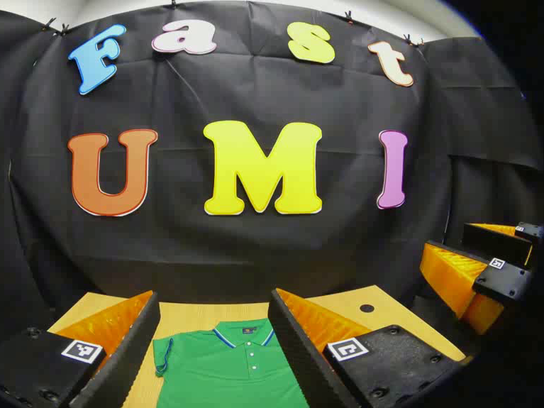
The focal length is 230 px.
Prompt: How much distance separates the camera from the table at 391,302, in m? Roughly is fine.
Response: 0.65

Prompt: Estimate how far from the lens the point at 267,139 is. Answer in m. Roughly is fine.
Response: 0.62

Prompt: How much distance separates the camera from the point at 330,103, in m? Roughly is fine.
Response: 0.68

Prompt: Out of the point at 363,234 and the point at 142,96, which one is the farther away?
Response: point at 363,234

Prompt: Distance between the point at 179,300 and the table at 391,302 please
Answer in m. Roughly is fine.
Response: 0.72

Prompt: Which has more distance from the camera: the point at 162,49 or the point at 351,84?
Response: point at 351,84

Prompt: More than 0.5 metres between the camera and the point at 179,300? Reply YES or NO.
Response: YES

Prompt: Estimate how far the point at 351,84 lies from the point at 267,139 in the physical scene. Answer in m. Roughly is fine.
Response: 0.44

